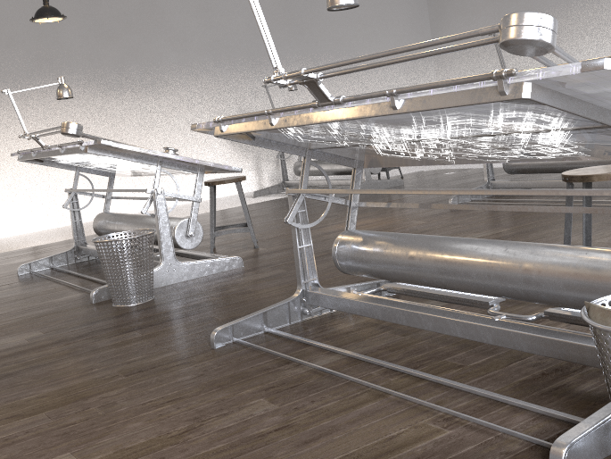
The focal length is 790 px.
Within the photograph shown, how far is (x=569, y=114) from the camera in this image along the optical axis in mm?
2082

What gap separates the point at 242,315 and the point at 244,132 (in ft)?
3.69

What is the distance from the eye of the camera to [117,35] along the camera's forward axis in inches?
381

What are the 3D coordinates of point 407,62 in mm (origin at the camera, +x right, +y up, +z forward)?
(1598, 2610, 12225)

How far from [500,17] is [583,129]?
9.65 m

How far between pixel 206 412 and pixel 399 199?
17.1 ft

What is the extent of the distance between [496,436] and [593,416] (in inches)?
10.9

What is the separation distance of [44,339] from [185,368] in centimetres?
110

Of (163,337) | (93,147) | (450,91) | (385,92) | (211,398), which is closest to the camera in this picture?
(450,91)

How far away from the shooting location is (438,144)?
2.83 metres

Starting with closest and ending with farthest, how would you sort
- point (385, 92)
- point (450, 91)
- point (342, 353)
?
point (450, 91)
point (385, 92)
point (342, 353)

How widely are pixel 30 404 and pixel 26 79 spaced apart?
7.05 m

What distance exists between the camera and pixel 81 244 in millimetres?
6219

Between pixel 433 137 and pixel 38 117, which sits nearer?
pixel 433 137

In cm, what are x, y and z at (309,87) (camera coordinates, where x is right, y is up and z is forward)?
(1, 44, 243)

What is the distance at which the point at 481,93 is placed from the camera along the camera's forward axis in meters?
1.92

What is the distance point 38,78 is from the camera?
9.18 m

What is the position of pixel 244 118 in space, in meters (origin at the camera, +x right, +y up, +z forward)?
(-0.22, 0.41, 2.91)

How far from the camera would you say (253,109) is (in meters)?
10.8

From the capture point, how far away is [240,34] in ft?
34.8

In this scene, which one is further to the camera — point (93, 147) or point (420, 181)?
point (420, 181)

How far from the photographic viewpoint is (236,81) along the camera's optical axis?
34.8 feet

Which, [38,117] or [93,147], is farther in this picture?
[38,117]
